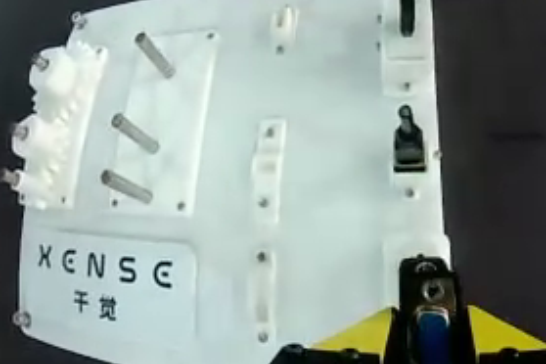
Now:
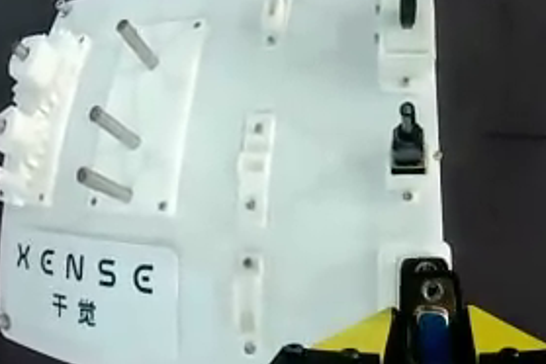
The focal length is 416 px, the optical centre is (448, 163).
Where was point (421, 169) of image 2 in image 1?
[422, 167]
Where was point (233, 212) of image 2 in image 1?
[248, 210]
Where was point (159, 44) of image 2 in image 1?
[175, 54]
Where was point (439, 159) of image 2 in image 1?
[439, 158]
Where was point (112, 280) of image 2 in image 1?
[133, 277]
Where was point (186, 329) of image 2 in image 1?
[204, 321]
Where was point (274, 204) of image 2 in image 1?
[286, 202]
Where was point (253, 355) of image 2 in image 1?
[267, 343]
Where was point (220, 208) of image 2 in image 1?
[235, 207]
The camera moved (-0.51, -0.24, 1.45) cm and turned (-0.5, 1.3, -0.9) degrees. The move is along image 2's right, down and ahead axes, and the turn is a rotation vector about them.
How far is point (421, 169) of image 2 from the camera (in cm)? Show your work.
In image 1: (422, 167)
Lens distortion: small
With the camera's turn undone = (422, 167) rotated by (0.5, -1.3, 0.9) degrees = (412, 163)
Parallax in x = 412 - 421 = -9 px, too small to triangulate
Depth by eye: about 19.2 cm
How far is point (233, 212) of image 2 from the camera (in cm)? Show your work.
In image 1: (248, 210)
Lens distortion: too large to triangulate
Depth by eye: about 18.6 cm
